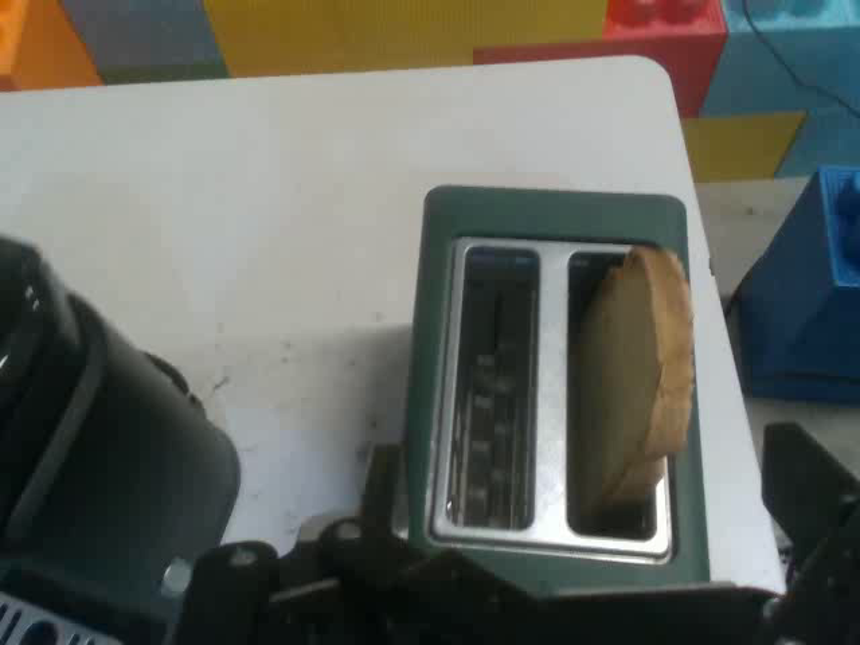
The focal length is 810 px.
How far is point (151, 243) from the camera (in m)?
0.57
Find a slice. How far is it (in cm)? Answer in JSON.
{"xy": [645, 375], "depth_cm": 31.2}
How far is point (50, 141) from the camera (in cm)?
61.3
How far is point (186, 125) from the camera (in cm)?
61.7
